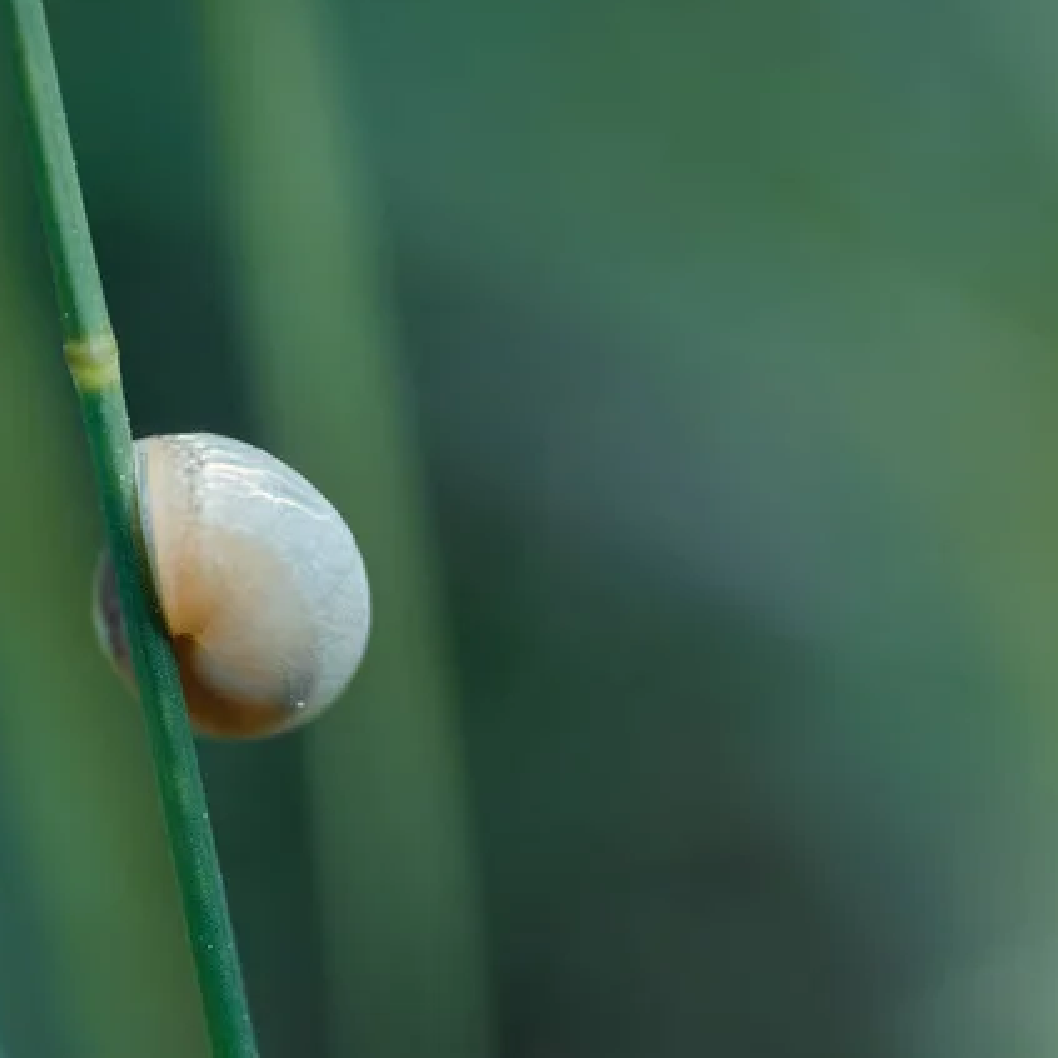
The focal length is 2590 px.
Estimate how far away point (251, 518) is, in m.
0.108
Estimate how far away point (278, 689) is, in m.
0.108
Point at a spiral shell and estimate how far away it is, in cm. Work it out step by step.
Pixel: (243, 586)
Opposite edges: (183, 433), (298, 724)
Apparent size = √((298 − 183)² + (724 − 433)²) = 313 px
Real size ≈ 1.3 cm
Distance from the camera = focal length × real size / apparent size = 2590 × 1.3 / 313 = 10.8 cm
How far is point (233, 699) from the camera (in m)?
0.108
